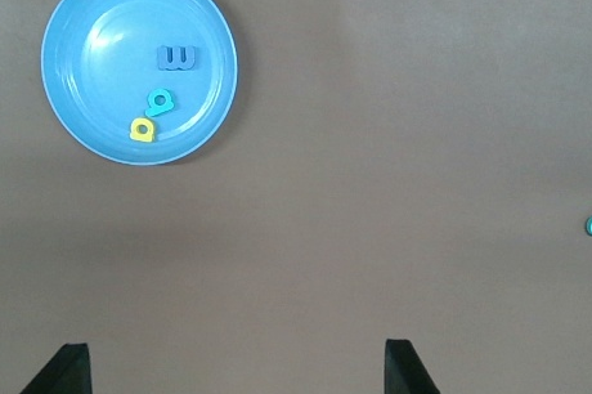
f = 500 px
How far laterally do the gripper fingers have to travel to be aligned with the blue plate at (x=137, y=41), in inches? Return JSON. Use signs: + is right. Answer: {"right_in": -5.1}
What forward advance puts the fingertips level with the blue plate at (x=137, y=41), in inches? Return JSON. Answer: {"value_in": 14.3}
